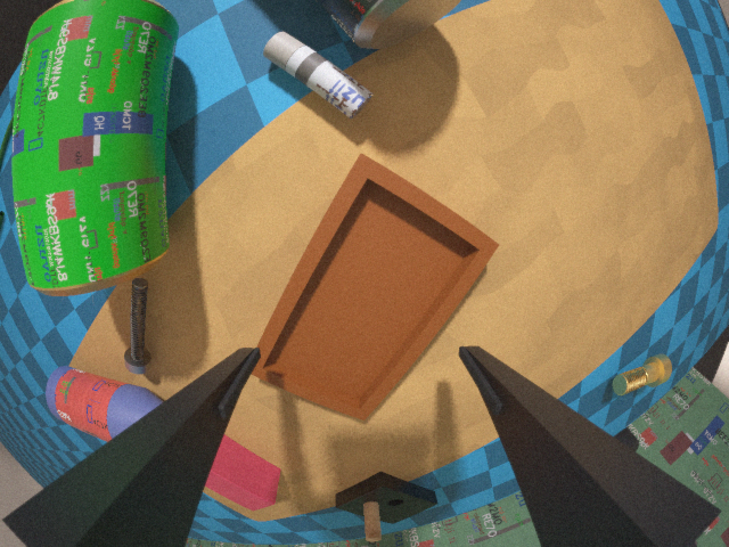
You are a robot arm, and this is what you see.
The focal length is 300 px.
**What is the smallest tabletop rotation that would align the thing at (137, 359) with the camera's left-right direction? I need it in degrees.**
65 degrees

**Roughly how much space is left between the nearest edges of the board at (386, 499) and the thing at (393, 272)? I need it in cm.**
9cm

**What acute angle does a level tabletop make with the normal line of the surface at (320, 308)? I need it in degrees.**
90 degrees

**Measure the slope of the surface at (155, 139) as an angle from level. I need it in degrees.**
81 degrees

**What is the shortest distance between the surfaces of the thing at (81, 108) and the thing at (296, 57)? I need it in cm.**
4cm

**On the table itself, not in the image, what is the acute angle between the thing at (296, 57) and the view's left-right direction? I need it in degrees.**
40 degrees

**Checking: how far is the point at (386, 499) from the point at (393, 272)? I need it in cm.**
20cm

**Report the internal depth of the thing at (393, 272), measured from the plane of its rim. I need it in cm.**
1cm

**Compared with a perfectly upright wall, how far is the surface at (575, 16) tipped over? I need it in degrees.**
90 degrees

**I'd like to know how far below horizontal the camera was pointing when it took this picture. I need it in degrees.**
70 degrees

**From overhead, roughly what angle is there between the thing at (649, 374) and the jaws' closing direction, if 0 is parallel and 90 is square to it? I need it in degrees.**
1 degree

